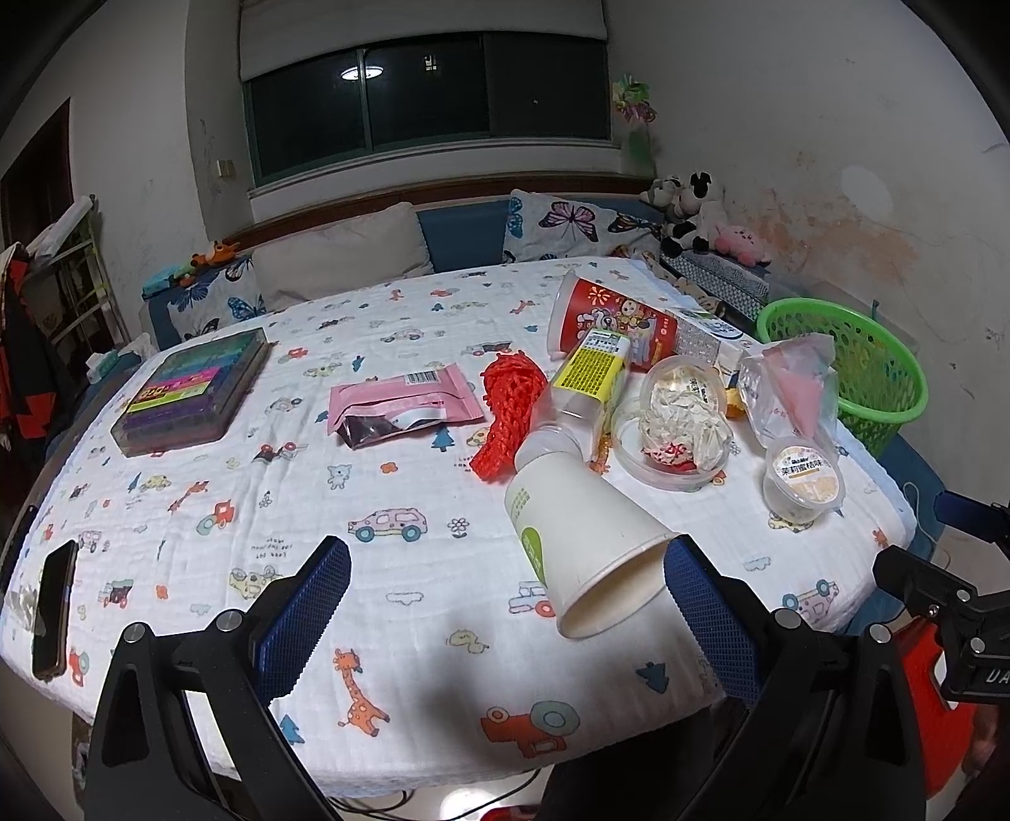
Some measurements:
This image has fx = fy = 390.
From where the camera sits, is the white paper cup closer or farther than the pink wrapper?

Closer.

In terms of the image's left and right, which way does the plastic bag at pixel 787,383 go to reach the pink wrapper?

Left.

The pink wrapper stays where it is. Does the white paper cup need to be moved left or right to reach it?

Left.

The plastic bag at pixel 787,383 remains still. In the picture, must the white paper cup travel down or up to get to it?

Up.

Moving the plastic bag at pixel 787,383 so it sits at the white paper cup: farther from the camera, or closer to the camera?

Closer.

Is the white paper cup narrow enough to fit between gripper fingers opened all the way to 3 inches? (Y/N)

Y.

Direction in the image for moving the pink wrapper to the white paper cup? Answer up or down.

Down.

